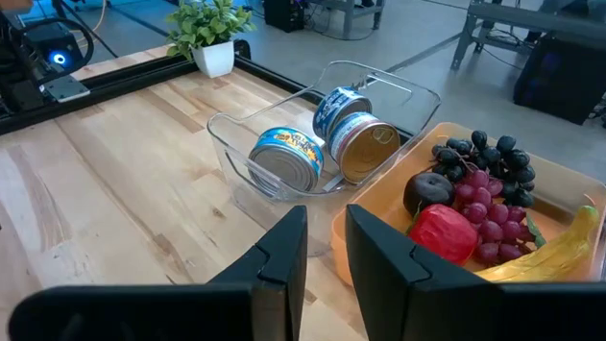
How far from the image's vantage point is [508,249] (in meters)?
0.307

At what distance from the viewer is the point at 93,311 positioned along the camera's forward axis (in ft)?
0.111

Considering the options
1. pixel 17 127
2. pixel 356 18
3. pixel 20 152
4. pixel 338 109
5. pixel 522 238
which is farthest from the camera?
pixel 356 18

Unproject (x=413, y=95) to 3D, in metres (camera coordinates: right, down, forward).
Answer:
(0.149, -0.101, 0.421)

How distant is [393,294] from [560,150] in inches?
97.38

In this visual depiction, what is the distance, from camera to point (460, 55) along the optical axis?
9.134 ft

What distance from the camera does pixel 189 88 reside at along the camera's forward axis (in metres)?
0.608

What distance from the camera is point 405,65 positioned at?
9.372 feet

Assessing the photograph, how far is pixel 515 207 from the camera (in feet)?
1.067

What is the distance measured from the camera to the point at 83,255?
0.322 m

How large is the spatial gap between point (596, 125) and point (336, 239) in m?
2.802

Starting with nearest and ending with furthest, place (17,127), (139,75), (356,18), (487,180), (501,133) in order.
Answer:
(487,180) → (17,127) → (139,75) → (501,133) → (356,18)

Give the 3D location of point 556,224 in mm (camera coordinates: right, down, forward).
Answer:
(298, 63, 364)

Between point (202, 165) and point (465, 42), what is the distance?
9.725 feet

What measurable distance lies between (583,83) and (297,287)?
9.089ft

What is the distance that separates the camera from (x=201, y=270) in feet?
1.030

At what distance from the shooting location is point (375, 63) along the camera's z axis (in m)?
2.845

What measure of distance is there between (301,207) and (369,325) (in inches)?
1.56

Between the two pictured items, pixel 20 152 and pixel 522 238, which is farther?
pixel 20 152

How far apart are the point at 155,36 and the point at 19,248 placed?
355.6cm

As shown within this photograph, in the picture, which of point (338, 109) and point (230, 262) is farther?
point (338, 109)

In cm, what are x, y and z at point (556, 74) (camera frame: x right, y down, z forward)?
(173.8, -65.8, 211.2)

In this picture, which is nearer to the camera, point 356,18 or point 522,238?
point 522,238
